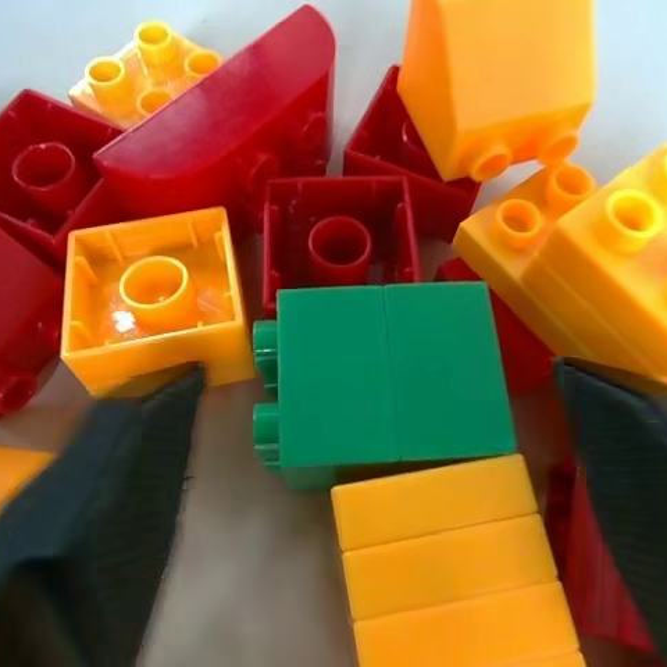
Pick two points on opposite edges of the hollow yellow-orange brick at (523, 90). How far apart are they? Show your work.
Physical size: about 3.9 cm
Edge pixels: (399, 90), (594, 90)
Size in pixels = 594 - 399 = 195 px
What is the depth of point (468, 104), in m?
0.097
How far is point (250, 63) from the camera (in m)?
0.117
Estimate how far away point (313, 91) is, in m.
0.118
